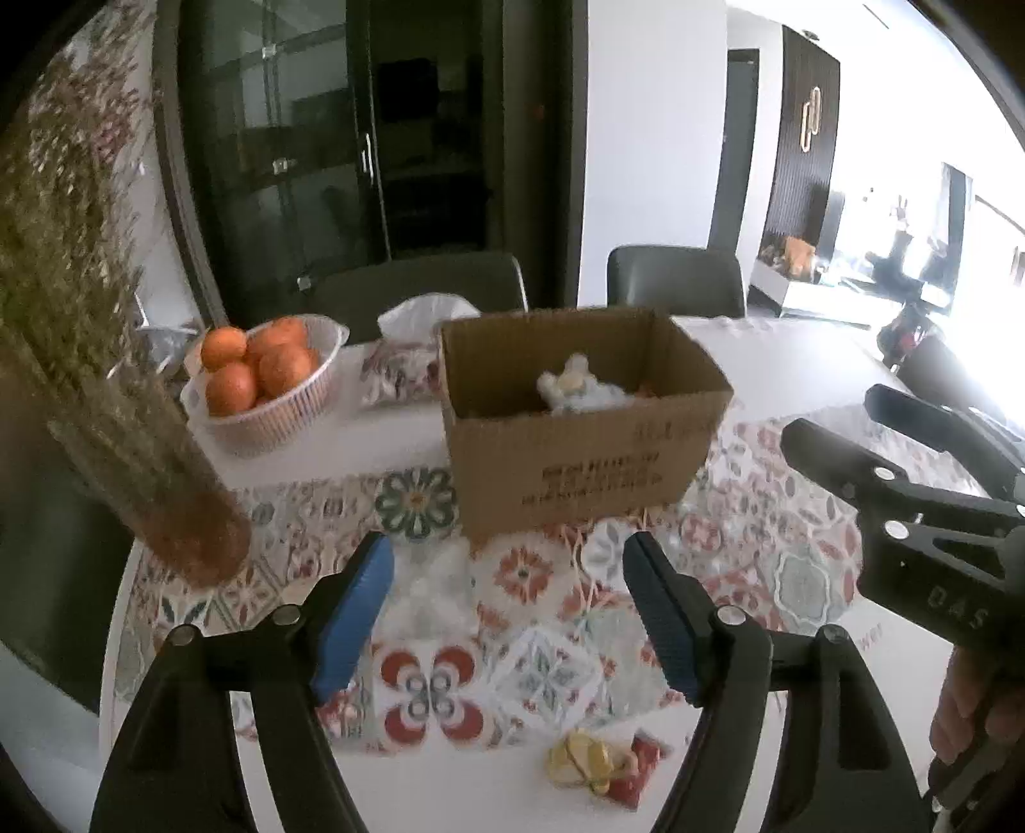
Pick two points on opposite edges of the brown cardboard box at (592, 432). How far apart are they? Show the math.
Physical size ≈ 20.4 cm
Opposite edges: (570, 310), (607, 515)
Size in the image = √((607 - 570)² + (515 - 310)²) = 208 px
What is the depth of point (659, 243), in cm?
138.8
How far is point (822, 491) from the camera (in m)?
0.383
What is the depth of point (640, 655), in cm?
27.6
